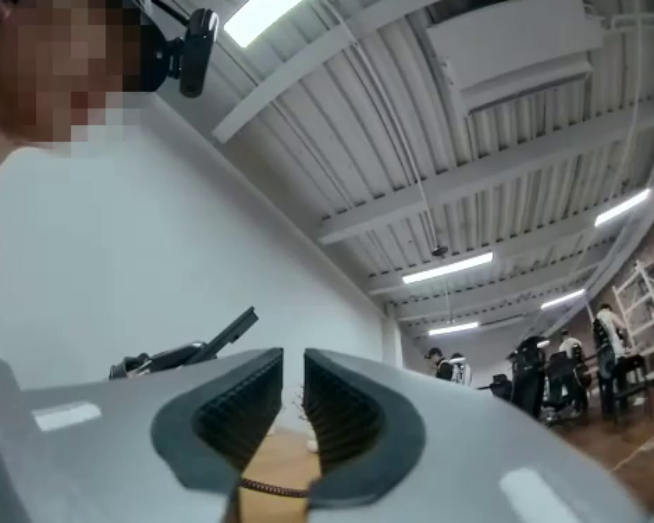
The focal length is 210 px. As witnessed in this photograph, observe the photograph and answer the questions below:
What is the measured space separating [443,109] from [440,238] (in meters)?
1.90

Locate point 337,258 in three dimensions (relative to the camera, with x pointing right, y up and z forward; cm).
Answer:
(15.5, 4.9, 308.5)

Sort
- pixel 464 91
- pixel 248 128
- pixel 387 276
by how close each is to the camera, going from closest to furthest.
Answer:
1. pixel 464 91
2. pixel 248 128
3. pixel 387 276

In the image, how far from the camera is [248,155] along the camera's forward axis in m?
1.87

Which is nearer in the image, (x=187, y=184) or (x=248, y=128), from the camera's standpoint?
(x=187, y=184)

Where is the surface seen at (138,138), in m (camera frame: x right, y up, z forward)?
(-1.308, 0.868, 0.979)

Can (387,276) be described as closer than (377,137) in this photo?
No

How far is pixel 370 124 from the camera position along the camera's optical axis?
5.613 ft

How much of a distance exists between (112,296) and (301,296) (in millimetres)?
1713

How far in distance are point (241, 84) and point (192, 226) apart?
1.32 metres

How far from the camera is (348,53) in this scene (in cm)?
119.9

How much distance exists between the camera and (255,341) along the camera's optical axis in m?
1.59

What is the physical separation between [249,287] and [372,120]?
1.84 metres

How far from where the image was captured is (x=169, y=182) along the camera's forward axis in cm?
117.5

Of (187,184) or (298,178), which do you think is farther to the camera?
(298,178)

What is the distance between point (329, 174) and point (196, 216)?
1.45 meters

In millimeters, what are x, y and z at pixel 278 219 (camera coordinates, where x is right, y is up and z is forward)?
(-521, 465, 2219)

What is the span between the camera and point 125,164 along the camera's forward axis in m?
0.90

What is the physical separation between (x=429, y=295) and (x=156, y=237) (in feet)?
16.42

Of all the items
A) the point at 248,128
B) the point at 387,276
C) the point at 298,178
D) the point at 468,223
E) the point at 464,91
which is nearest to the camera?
the point at 464,91

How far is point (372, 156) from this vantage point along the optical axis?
78.57 inches

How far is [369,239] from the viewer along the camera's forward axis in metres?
3.11

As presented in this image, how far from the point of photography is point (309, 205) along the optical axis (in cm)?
259.1
